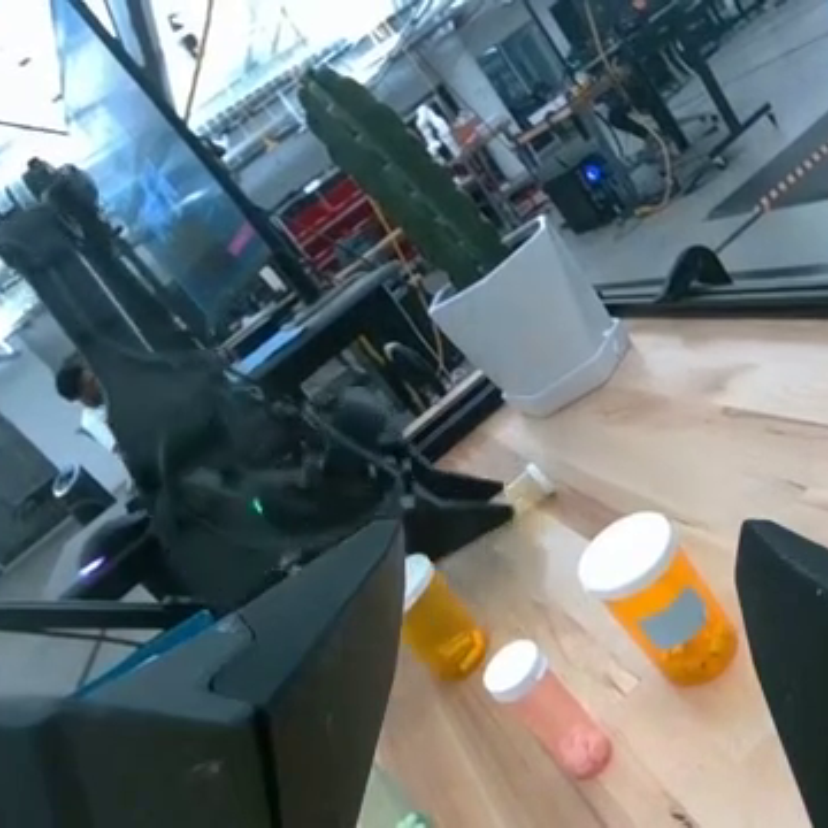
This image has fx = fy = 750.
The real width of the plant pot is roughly 0.125 m.
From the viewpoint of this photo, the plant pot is 0.648 m away.
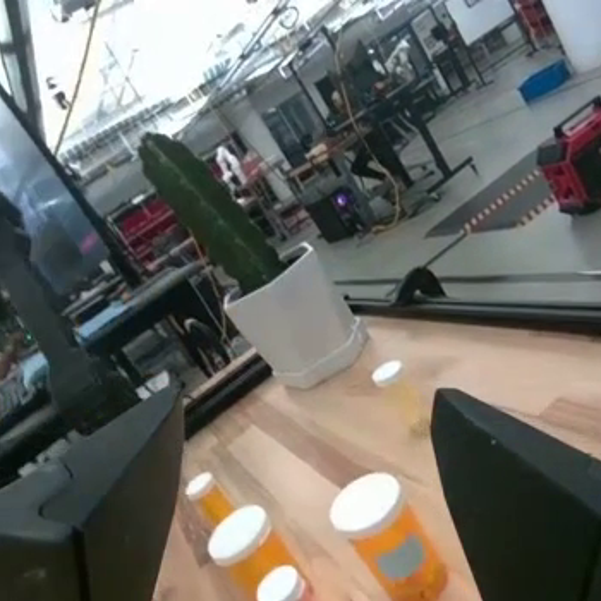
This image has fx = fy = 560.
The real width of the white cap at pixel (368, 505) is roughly 0.044 m.
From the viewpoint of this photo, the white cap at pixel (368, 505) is 0.315 m away.
